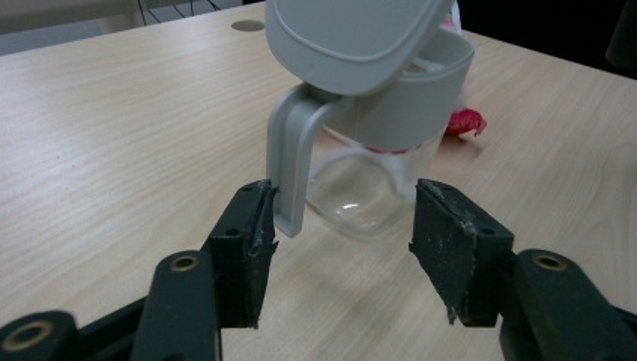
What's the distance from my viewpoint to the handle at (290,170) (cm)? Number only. 14
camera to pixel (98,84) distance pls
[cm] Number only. 32
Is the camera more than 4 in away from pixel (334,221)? Yes
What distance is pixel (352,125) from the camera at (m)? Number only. 0.15
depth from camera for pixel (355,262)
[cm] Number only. 19
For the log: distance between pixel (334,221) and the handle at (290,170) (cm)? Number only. 7
